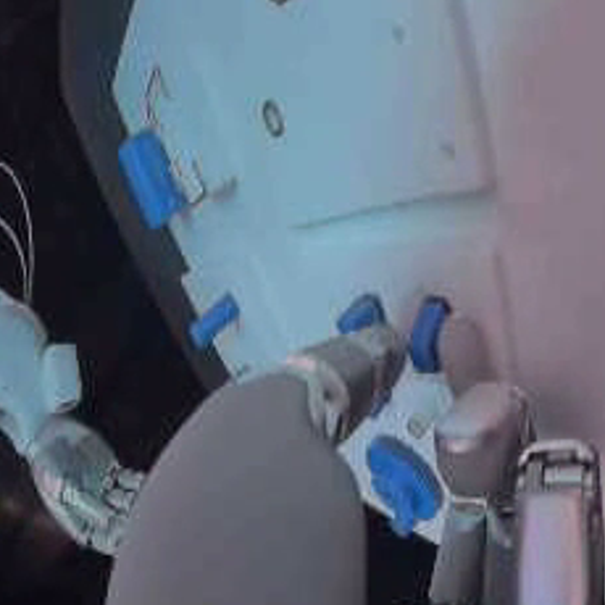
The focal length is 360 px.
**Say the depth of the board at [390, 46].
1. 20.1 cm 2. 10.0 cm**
2. 10.0 cm

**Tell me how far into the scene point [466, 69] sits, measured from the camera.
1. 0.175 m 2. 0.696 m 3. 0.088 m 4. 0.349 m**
3. 0.088 m

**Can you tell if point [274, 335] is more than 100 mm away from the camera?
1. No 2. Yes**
2. Yes

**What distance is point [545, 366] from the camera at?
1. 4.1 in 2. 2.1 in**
1. 4.1 in

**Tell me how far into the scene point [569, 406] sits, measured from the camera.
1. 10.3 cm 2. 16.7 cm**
1. 10.3 cm

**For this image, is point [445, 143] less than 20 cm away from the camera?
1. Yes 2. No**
1. Yes

